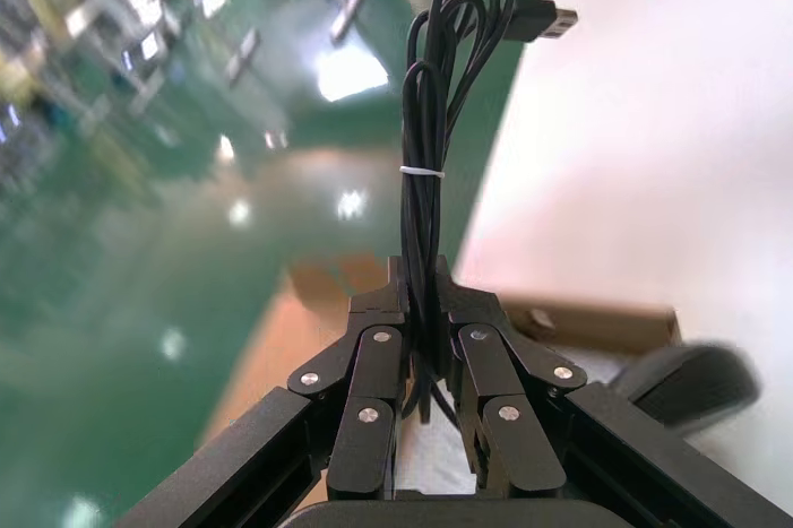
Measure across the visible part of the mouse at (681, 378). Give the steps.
Real size ≈ 4.5 cm
Endpoints: (667, 349), (705, 427)
Apparent size = √((705 - 667)² + (427 - 349)²) = 87 px
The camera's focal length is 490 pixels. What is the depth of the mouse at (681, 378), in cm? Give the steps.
Depth = focal length × real size / apparent size = 490 × 4.5 / 87 = 25.3 cm
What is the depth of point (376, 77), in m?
2.385
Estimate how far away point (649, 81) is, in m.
0.447
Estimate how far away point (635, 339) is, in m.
0.308
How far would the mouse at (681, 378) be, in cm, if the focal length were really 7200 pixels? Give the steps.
Depth = focal length × real size / apparent size = 7200 × 4.5 / 87 = 372.4 cm
